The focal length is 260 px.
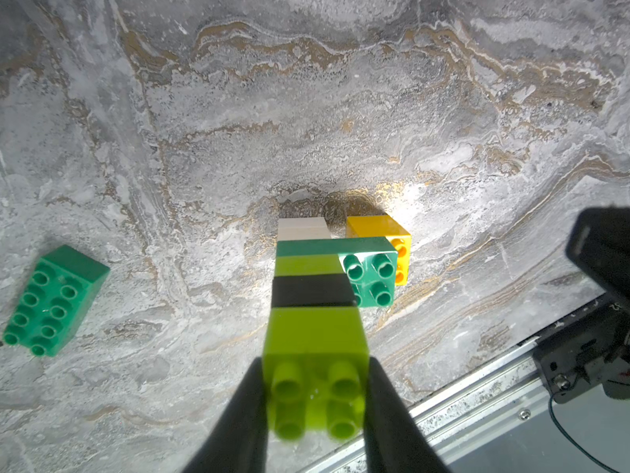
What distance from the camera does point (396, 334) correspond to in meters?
0.227

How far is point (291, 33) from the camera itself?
145 millimetres

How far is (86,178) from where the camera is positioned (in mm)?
163

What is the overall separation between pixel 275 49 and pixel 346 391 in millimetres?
160

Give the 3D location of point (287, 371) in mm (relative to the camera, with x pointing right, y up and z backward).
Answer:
(-7, -33, -72)

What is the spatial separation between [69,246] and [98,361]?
0.293 feet

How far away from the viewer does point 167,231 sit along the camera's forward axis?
17.8 centimetres

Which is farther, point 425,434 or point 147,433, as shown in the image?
point 425,434

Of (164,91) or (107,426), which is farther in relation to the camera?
(107,426)

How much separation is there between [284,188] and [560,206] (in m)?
0.210

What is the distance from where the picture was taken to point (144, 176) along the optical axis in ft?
0.542

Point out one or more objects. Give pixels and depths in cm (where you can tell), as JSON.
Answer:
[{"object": "loose dk-green brick", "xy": [53, 301], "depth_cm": 17.0}, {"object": "part-built giraffe", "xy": [313, 291]}]

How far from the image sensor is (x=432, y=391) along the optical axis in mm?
255

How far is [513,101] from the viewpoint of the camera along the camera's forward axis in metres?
0.169

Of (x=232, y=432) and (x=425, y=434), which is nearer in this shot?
(x=232, y=432)

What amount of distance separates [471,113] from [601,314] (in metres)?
0.219

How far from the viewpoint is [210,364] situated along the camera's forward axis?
219 millimetres

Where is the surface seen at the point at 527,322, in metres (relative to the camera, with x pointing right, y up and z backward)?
(0.190, -0.072, -0.238)
